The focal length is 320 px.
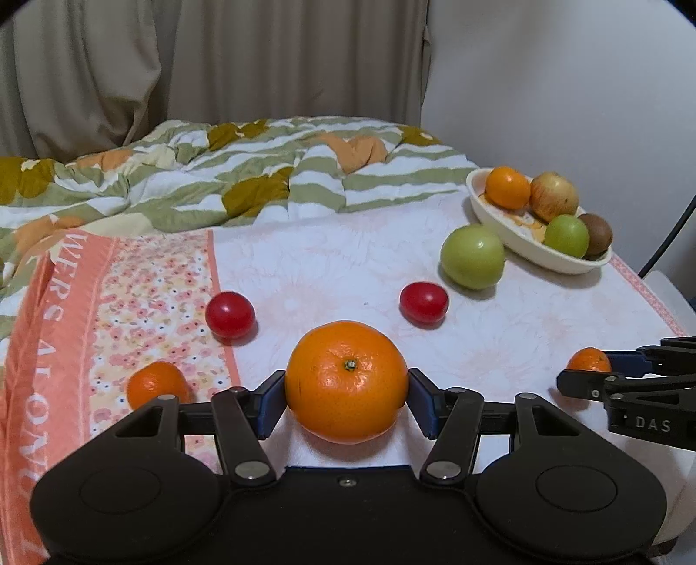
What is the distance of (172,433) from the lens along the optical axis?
0.244 feet

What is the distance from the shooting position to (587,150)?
25.96 inches

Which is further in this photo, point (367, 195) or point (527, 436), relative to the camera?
point (367, 195)

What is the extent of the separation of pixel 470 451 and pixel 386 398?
0.193 ft

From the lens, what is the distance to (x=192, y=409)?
0.096m

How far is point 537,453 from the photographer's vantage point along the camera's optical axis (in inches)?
2.38

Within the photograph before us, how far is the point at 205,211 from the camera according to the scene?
60.3 cm

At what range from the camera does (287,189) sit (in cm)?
64.7

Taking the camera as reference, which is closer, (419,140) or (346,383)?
(346,383)

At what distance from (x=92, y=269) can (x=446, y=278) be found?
0.330 m

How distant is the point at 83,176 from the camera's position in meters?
0.604

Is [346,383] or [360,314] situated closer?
[346,383]

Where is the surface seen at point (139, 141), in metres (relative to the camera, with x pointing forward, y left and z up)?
(0.860, 0.730, 0.565)

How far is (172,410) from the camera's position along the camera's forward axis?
0.280 feet

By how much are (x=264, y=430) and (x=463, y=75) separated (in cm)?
135.0

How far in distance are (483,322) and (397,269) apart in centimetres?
8.3

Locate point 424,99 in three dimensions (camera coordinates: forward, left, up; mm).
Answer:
(1219, -342, 911)

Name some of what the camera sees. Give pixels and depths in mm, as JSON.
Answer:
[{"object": "large orange", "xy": [347, 380], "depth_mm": 124}]
